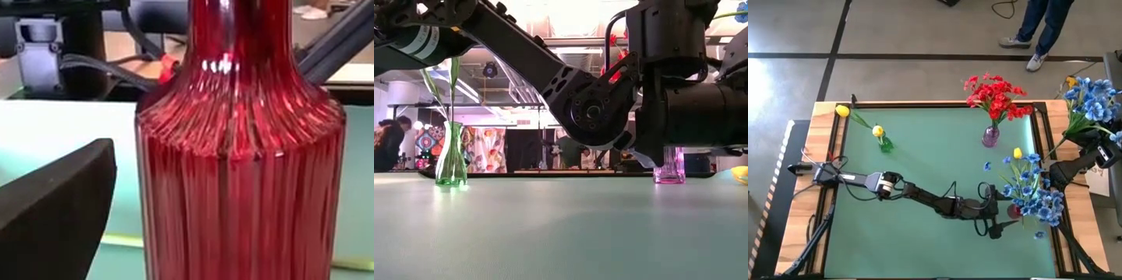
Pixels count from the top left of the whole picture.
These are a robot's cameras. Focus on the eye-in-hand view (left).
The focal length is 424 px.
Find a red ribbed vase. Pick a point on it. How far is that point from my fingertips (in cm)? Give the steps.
Where the fingertips would meet: at (268, 157), depth ≈ 11.0 cm
Red ribbed vase: at (239, 185), depth ≈ 9.8 cm
Ahead = object depth - fingertip depth = 9.8 - 11.0 = -1.2 cm
Right of the fingertips ≈ -0.8 cm
Down from the fingertips ≈ 0.5 cm
Distance = √(ahead² + right² + down²) = √((-1.2)² + (-0.8)² + 0.5²) = 1.5 cm
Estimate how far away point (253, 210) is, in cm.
10.0
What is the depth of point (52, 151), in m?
0.228
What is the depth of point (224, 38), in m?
0.103
